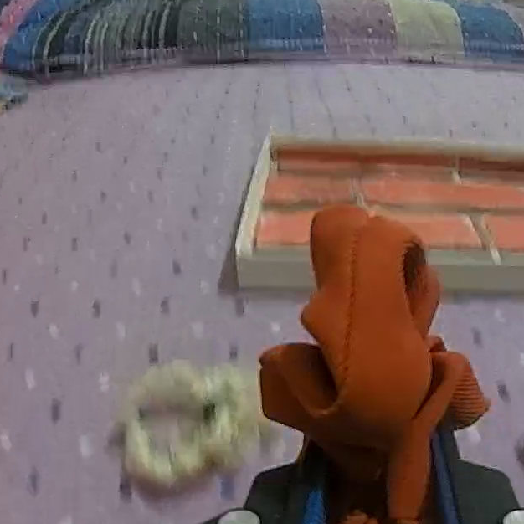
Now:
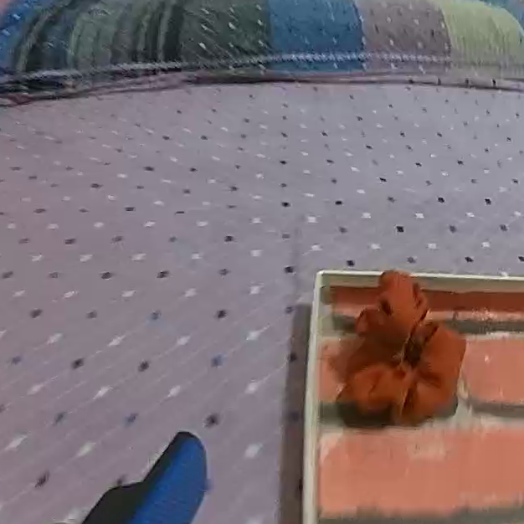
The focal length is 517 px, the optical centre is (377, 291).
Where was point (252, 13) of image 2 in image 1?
[235, 11]
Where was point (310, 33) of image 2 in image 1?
[280, 25]
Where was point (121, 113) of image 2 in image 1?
[130, 84]
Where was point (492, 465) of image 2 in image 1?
hidden
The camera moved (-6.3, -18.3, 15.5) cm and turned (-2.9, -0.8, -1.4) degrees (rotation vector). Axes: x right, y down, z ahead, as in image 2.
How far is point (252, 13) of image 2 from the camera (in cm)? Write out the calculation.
Match in image 1: (235, 11)
Lens distortion: too large to triangulate
Depth ~ 80.7 cm
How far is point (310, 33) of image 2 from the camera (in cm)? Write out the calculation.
Match in image 1: (280, 25)
Lens distortion: too large to triangulate
Depth ~ 81.0 cm
